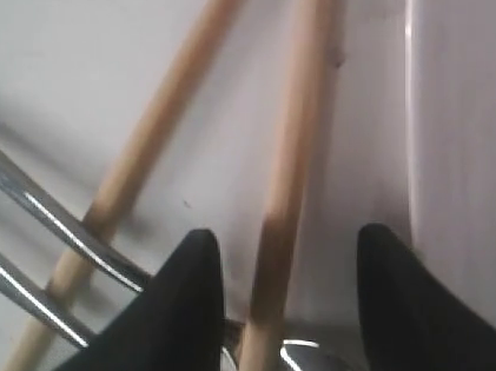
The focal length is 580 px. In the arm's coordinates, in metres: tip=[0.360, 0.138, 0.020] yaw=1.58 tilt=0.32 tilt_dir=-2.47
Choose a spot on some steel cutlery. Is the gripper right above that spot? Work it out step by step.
Steel cutlery: at (20, 187)
Where the gripper would land: (285, 280)
Offset right in the picture ≈ -0.066 m
Offset up in the picture ≈ 0.019 m
Picture right, in the arm's axes = (cos(yaw), sin(yaw)) = (cos(1.58), sin(1.58)) = (-0.009, 1.000)
Picture up, in the arm's axes = (-sin(yaw), cos(yaw)) = (-1.000, -0.009)
Move = offset right × picture right + offset up × picture up = -0.066 × (-0.009, 1.000) + 0.019 × (-1.000, -0.009) = (-0.018, -0.066) m
Goal = tip + move = (0.360, 0.138) + (-0.018, -0.066) = (0.342, 0.072) m
Length of the move = √((-0.018)² + (-0.066)²) = 0.068 m
Lined up (within 0.02 m)? 0.068 ≥ 0.02, so no
